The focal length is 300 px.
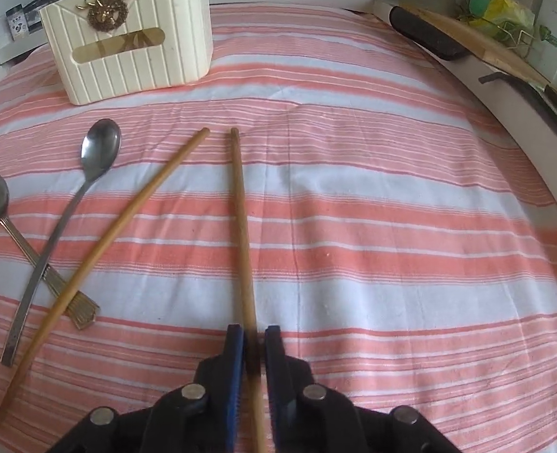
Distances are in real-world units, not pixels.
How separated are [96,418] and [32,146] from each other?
276 mm

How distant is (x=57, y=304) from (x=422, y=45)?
575mm

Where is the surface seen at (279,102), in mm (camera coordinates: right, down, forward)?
(3, -106, 240)

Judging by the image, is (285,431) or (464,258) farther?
(464,258)

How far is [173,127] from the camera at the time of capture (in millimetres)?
212

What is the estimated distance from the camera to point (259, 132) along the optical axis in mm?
213

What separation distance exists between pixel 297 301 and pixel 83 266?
0.115 metres

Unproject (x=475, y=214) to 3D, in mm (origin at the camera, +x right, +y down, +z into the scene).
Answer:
(142, -12, 179)

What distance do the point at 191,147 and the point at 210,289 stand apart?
0.357 ft

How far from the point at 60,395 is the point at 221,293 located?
3.80 inches

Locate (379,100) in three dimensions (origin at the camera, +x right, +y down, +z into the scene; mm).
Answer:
(100, -125, 262)

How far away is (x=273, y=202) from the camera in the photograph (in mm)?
172

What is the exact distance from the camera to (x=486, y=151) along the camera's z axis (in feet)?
0.773

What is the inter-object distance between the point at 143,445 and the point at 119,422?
15 mm

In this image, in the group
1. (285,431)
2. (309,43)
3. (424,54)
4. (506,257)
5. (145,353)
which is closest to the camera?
(285,431)

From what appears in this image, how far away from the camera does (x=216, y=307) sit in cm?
13.1

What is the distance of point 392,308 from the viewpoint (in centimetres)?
13.6

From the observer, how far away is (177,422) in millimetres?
57

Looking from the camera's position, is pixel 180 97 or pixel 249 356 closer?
pixel 249 356

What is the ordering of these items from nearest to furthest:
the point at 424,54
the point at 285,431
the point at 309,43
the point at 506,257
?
the point at 285,431, the point at 506,257, the point at 309,43, the point at 424,54

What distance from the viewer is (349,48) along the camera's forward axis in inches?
13.89

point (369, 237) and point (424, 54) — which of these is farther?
point (424, 54)

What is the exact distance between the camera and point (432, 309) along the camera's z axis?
0.136 meters
